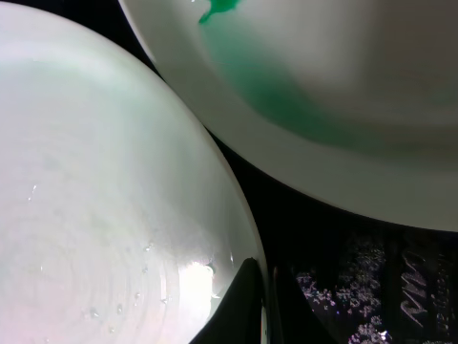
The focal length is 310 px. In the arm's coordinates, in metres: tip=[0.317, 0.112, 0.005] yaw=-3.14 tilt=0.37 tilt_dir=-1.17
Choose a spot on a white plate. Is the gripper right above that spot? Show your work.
White plate: pixel (102, 206)
Going straight down, the gripper lands at: (264, 269)
Offset right in the image ≈ -0.060 m
Offset up in the image ≈ 0.019 m
Image right, in the arm's axes = (cos(yaw), sin(yaw)) = (cos(-3.14), sin(-3.14)) = (-1.000, -0.002)
Image up, in the arm's axes = (-sin(yaw), cos(yaw)) = (0.002, -1.000)
Move = offset right × image right + offset up × image up = -0.060 × (-1.000, -0.002) + 0.019 × (0.002, -1.000) = (0.060, -0.019) m
Target = tip + move = (0.317, 0.112) + (0.060, -0.019) = (0.377, 0.093) m
Length of the move = √(0.060² + (-0.019)²) = 0.063 m
Lined up (within 0.02 m)? 0.063 ≥ 0.02, so no
